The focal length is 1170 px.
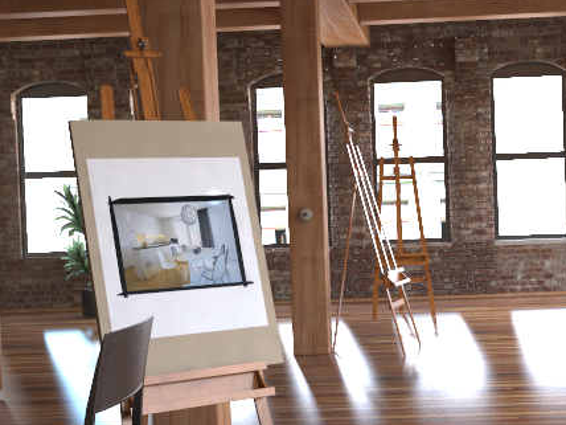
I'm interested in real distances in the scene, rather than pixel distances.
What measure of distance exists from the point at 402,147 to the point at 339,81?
113 cm

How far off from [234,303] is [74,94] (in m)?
11.0

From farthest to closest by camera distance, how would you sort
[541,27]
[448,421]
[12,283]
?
[12,283]
[541,27]
[448,421]

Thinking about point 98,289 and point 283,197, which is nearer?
point 98,289

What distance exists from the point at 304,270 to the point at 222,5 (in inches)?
120

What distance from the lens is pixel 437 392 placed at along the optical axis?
24.2 ft

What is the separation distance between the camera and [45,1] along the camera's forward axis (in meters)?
11.3

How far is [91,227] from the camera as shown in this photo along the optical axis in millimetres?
4166

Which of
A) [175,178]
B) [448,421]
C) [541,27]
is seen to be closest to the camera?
[175,178]

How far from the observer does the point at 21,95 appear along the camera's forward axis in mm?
15030

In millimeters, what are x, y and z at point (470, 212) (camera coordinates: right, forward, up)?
(2272, 14091, 0)

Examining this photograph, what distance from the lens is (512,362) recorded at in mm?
8553

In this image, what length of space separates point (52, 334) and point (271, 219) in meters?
3.50

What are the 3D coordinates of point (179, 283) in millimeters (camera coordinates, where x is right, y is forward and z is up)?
(-370, 4273, -257)

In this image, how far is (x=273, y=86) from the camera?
14.6m

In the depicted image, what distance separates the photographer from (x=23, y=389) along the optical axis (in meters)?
8.42

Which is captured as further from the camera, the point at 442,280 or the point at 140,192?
the point at 442,280

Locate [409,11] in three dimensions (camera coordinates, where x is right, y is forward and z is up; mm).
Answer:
(1330, 12271, 2117)

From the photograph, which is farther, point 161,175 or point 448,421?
point 448,421

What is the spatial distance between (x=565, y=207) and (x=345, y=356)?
18.8 feet

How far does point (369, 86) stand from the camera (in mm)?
14394

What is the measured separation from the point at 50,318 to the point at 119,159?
9.97 meters

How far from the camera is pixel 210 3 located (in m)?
5.32
